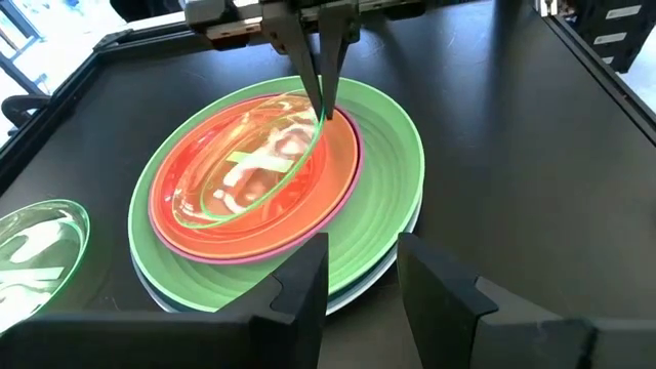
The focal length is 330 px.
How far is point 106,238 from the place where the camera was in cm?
32.8

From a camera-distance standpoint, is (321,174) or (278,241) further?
(321,174)

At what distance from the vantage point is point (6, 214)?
0.380 m

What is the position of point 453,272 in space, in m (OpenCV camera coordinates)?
(0.028, 0.019, 0.075)

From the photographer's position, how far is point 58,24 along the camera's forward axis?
9.323 ft

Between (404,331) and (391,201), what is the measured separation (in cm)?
9.5

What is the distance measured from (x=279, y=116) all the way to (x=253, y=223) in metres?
0.122

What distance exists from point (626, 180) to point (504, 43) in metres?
0.230

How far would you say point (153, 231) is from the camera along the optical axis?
0.276m

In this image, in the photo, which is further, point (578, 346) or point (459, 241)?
point (459, 241)

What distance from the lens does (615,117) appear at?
30.5 centimetres

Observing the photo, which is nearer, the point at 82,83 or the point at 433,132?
the point at 433,132

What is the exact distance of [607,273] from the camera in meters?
0.223

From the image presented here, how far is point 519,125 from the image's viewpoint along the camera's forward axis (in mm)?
321

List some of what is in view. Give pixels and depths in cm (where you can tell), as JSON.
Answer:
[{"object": "orange plate", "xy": [165, 205], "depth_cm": 28.6}, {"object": "translucent green dish", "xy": [256, 154], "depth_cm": 31.3}, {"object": "magenta plate", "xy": [358, 182]}, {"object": "green plate", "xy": [384, 164], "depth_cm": 28.8}]

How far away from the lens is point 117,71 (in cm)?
56.6

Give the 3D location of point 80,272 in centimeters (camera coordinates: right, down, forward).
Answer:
(-23.4, 7.9, 30.7)

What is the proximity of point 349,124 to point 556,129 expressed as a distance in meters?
0.196
